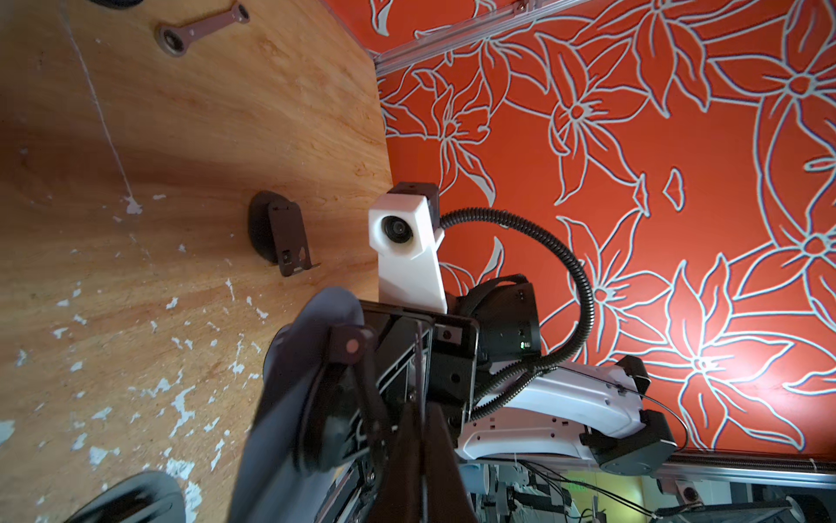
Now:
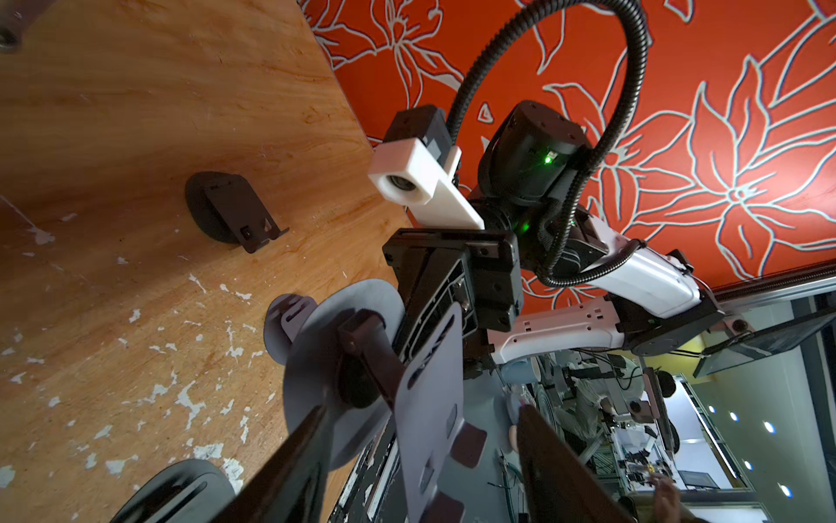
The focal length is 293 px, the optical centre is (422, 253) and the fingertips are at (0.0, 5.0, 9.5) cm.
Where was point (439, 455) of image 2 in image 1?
out of view
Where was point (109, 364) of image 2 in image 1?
[135, 344]
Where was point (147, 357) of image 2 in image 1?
[166, 348]
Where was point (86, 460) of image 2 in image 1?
[76, 440]
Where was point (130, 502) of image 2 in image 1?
[93, 503]
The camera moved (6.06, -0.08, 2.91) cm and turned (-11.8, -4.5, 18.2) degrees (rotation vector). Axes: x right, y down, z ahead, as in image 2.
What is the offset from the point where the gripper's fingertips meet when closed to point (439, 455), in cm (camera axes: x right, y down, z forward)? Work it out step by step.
In image 1: out of view, so can't triangulate
Estimated depth ≈ 13.4 cm
Right of the camera ≈ 0.8 cm
Down from the camera ≈ 8.7 cm
From the fingertips = (right, down, depth) - fingertips = (0.8, 8.7, 13.4) - (0.0, 5.0, 9.5) = (0.8, 3.7, 3.9) cm
Would the fingertips close on that exact spot? no
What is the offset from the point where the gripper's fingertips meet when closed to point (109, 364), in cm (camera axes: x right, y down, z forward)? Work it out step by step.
In image 1: (135, 344)
Lens distortion: small
With the camera's turn undone = (135, 344) rotated by (11.8, 4.5, -18.2) degrees = (221, 348)
Parallax in x = 221 - 109 = 112 px
Pixels from centre = 221 - 422 = -201 px
Depth = (focal length · move right - pixels from centre · move ahead) / parallax = (293 · 6.06 - (-201) · 2.91) / 112 = (1775.58 - (-584.91)) / 112 = 2360.49 / 112 = 21.1 cm
Right of the camera ≈ -22.6 cm
Down from the camera ≈ 7.5 cm
From the fingertips = (right, down, depth) - fingertips = (-22.6, 7.5, 21.1) - (0.0, 5.0, 9.5) = (-22.6, 2.5, 11.6) cm
Would the fingertips close on that exact spot? no
